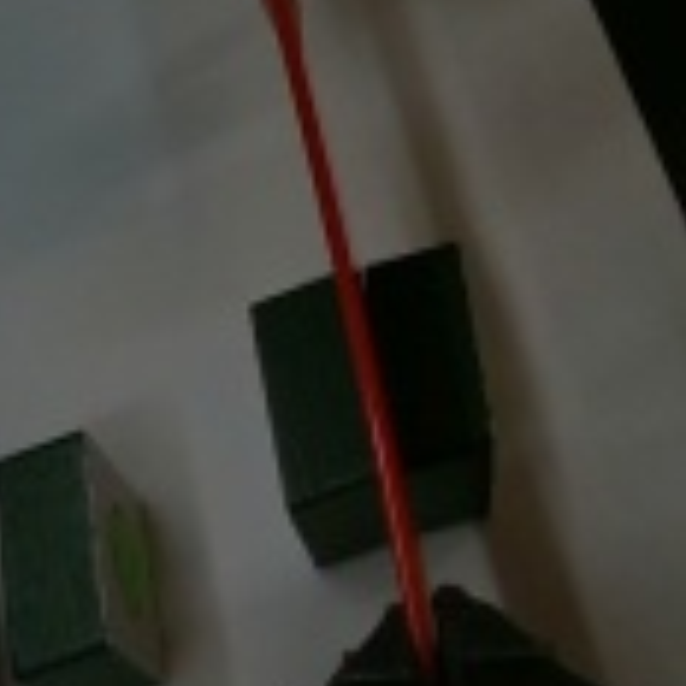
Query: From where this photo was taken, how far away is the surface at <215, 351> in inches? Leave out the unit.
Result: 8.7
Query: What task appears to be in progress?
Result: A gripper appears to be holding or manipulating a thin red rod.
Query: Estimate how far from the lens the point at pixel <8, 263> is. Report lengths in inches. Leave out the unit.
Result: 9.5
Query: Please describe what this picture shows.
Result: A dim, blurry view shows a thin red rod extending from a dark gripper across a dark green block on a pale surface, with a second green block at the lower left.
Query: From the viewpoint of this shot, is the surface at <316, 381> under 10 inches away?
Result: Yes
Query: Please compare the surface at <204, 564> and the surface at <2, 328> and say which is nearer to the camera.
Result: surface at <204, 564>
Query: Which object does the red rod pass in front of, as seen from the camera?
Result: The dark green block near the centre.
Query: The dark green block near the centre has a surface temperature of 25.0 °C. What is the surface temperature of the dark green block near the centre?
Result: 25.0 °C
